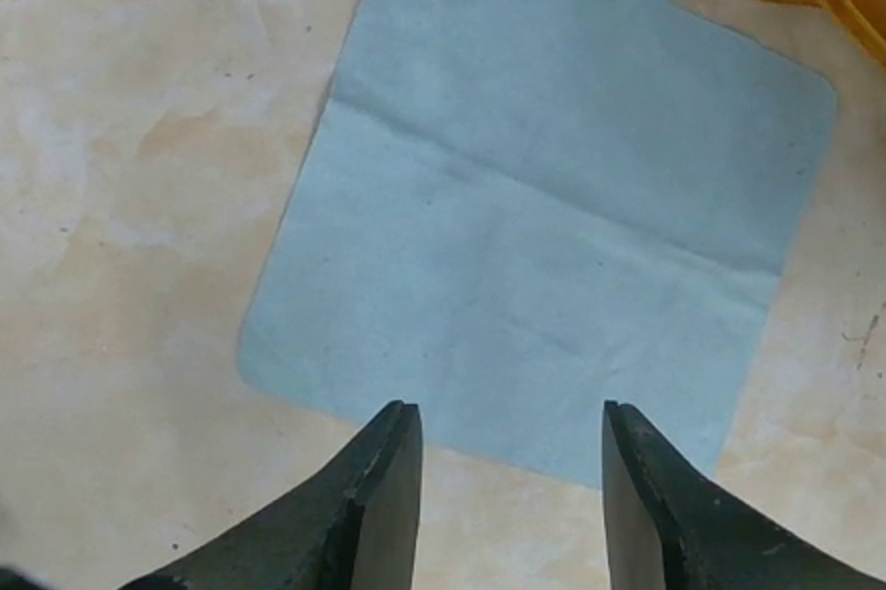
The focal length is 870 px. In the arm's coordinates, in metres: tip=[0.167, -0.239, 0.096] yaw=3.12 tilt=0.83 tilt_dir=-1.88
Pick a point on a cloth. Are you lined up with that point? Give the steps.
Cloth: pixel (549, 215)
Where the gripper would land if lowered straight down: (415, 362)
Error right in the image: about 0.036 m
Error up in the image: about 0.040 m
Image right, in the arm's axes = (cos(yaw), sin(yaw)) = (cos(3.12), sin(3.12)) = (-1.000, 0.022)
Image up, in the arm's axes = (-sin(yaw), cos(yaw)) = (-0.022, -1.000)
Move = error right * image right + error up * image up = 0.036 * (-1.000, 0.022) + 0.040 * (-0.022, -1.000) = (-0.037, -0.039) m
New position = tip + move = (0.167, -0.239) + (-0.037, -0.039) = (0.130, -0.278) m
Distance to move = sqrt((-0.037)^2 + (-0.039)^2) = 0.054 m
Lined up (within 0.02 m)? 0.054 >= 0.02, so no
